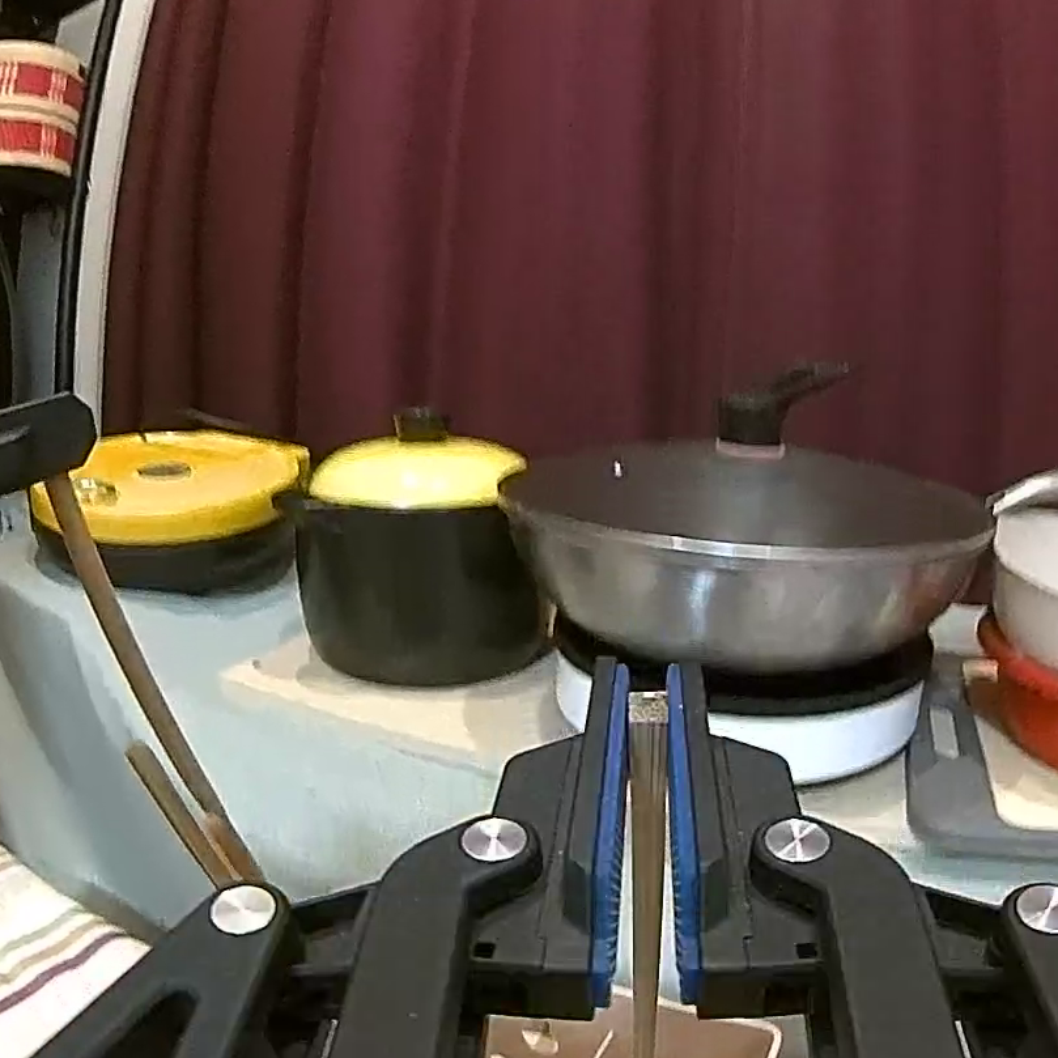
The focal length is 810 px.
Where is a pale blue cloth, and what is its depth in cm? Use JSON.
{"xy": [335, 767], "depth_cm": 48.4}
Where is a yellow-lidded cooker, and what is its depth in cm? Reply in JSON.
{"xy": [178, 492], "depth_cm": 66.1}
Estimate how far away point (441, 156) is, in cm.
95.2
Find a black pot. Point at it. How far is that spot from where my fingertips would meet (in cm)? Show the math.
Where the fingertips would meet: at (655, 707), depth ~ 12.9 cm
Black pot: at (426, 597), depth ~ 56.4 cm
Ahead = object depth - fingertip depth = 56.4 - 12.9 = 43.5 cm
Right of the fingertips ~ -16.1 cm
Down from the fingertips ~ 4.4 cm
Total distance = sqrt(ahead**2 + right**2 + down**2) = sqrt(43.5**2 + (-16.1)**2 + 4.4**2) = 46.6 cm
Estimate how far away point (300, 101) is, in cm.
97.4
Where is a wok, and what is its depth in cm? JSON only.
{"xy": [753, 570], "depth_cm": 39.2}
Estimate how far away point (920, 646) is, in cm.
49.0
